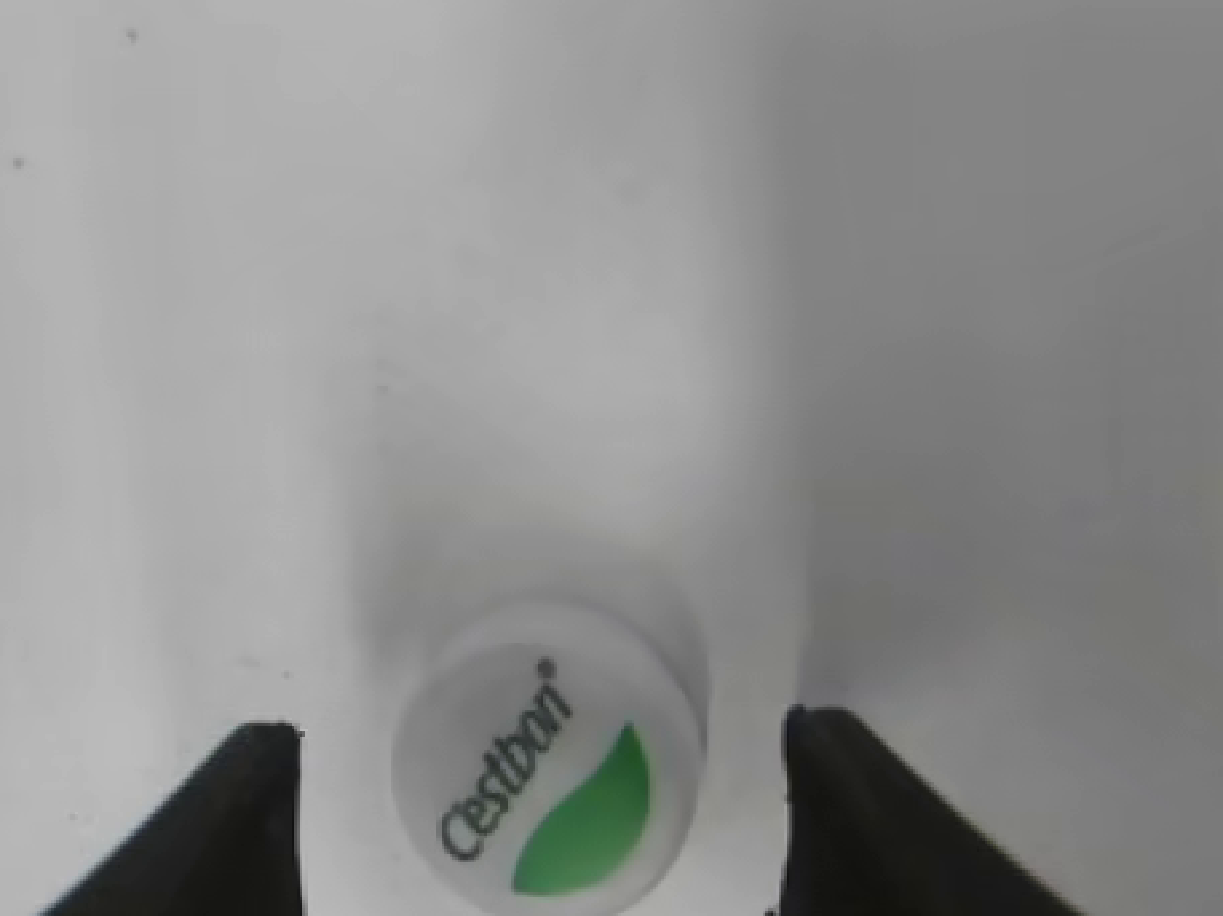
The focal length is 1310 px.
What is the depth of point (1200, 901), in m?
0.13
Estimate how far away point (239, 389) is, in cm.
14.2
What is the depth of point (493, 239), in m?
0.13
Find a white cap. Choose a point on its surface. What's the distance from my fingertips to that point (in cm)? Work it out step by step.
Where the fingertips would meet: at (542, 822), depth ≈ 12.1 cm
White cap: at (549, 772), depth ≈ 12.8 cm
Forward = object depth - fingertip depth = 12.8 - 12.1 = 0.7 cm
Right of the fingertips ≈ 0.1 cm
Down from the fingertips ≈ -0.3 cm
Straight-line distance = √(forward² + right² + down²) = √(0.7² + 0.1² + (-0.3)²) = 0.8 cm
